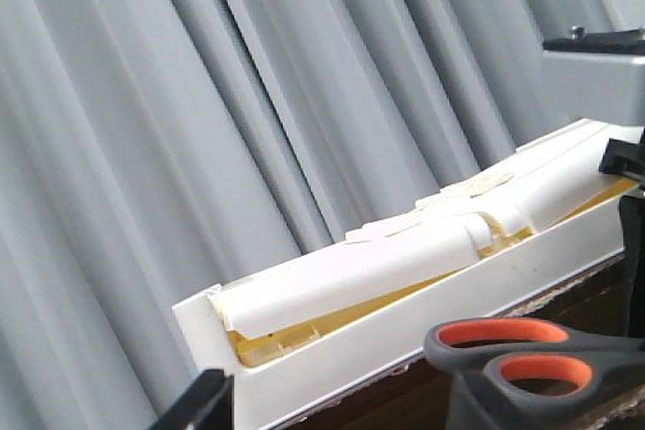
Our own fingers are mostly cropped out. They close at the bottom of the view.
- how far till the fingertips are even with the white tray at (442, 298)
A. 31.5 cm
B. 18.7 cm
- B.
- Is the white tray at (442, 298) further left than the gripper is?
A. Yes
B. No
- B.
